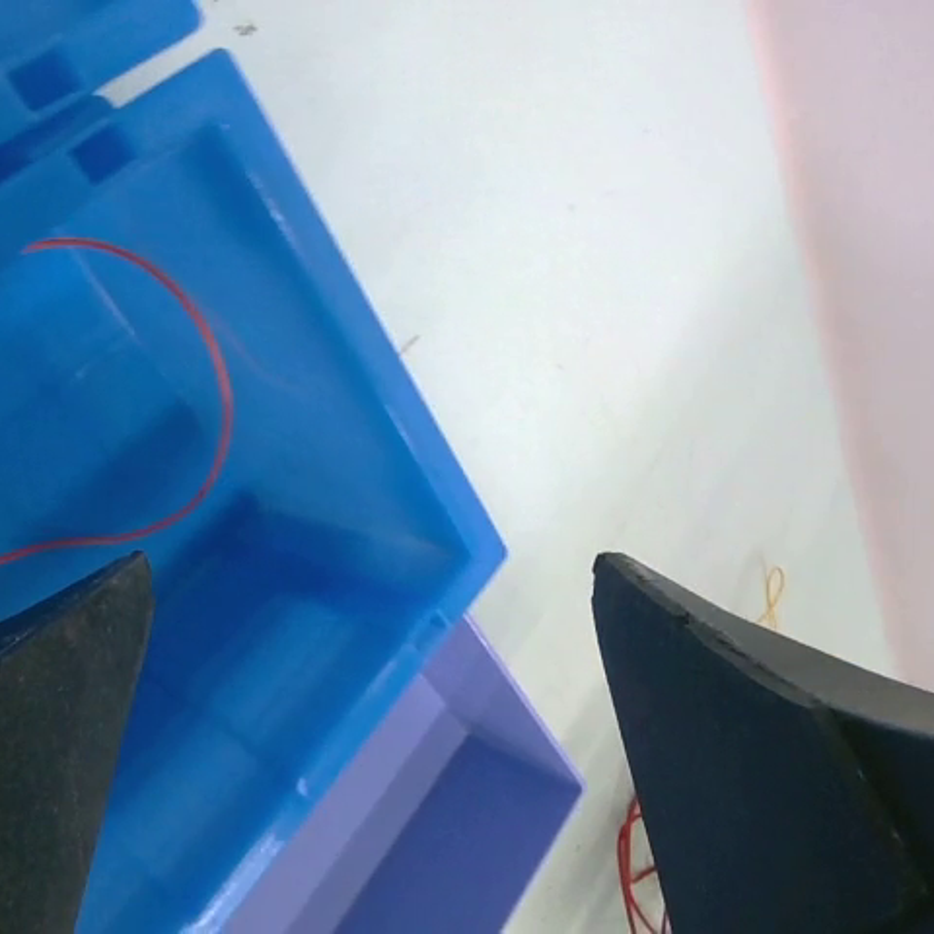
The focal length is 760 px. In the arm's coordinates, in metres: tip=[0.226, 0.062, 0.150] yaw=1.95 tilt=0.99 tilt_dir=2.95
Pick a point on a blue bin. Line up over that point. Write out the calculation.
Blue bin: at (331, 448)
Where the gripper would land: (113, 495)
Offset right in the image ≈ 0.038 m
Offset up in the image ≈ 0.017 m
Image right, in the arm's axes = (cos(yaw), sin(yaw)) = (cos(1.95), sin(1.95)) = (-0.370, 0.929)
Image up, in the arm's axes = (-sin(yaw), cos(yaw)) = (-0.929, -0.370)
Move = offset right × image right + offset up × image up = 0.038 × (-0.370, 0.929) + 0.017 × (-0.929, -0.370) = (-0.030, 0.029) m
Target = tip + move = (0.226, 0.062) + (-0.030, 0.029) = (0.196, 0.091) m
Length of the move = √((-0.030)² + 0.029²) = 0.042 m
Lined up before moving (within 0.02 m)? 0.042 ≥ 0.02, so no
